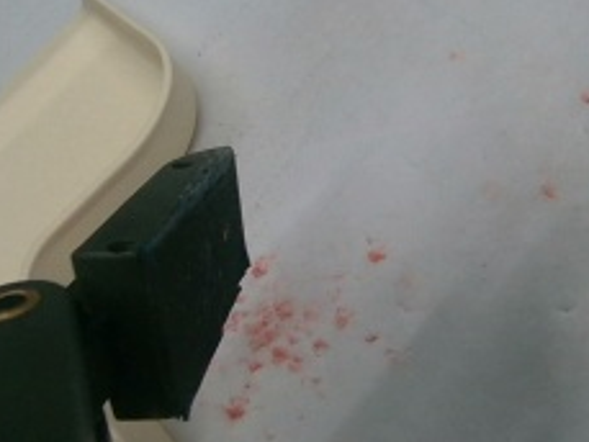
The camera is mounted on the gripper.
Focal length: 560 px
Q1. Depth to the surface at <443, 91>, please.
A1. about 15.5 centimeters

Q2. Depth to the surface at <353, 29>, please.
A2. about 18.0 centimeters

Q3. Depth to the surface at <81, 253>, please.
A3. about 8.0 centimeters

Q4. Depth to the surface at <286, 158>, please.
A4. about 16.7 centimeters

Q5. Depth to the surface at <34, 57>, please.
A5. about 24.4 centimeters

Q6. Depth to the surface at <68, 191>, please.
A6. about 19.8 centimeters

